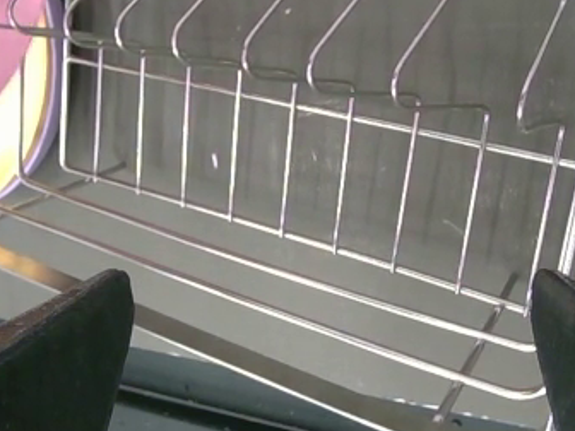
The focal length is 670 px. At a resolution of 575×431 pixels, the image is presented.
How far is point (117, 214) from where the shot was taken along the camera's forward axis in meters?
0.406

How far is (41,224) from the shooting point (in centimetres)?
42.2

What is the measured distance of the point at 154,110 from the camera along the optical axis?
38.1cm

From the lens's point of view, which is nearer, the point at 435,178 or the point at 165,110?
the point at 435,178

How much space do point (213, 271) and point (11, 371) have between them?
11.19 inches

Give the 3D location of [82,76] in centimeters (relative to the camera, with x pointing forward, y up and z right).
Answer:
(40.2, 8.2, -11.9)

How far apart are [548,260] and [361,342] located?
103 millimetres

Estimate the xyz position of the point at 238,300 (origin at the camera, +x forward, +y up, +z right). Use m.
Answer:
(0.370, -0.046, -0.026)

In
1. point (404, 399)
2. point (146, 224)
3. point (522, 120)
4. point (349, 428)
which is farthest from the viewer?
point (146, 224)

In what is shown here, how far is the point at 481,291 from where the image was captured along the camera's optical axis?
0.992ft

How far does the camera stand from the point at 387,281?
0.326 metres

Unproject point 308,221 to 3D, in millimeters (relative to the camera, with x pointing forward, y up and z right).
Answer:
(343, -3, 11)

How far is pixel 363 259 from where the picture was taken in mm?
328

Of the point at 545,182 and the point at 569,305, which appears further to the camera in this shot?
the point at 545,182

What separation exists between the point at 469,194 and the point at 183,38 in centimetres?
17.5

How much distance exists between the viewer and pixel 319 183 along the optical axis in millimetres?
336

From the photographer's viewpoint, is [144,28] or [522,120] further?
[144,28]

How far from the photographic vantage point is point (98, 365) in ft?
0.433

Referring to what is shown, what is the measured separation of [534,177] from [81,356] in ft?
0.708

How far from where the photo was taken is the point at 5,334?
0.108 m

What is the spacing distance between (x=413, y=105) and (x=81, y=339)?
8.29 inches

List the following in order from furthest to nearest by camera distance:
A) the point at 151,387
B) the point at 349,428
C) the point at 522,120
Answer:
the point at 151,387 → the point at 349,428 → the point at 522,120

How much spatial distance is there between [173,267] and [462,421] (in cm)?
18.2
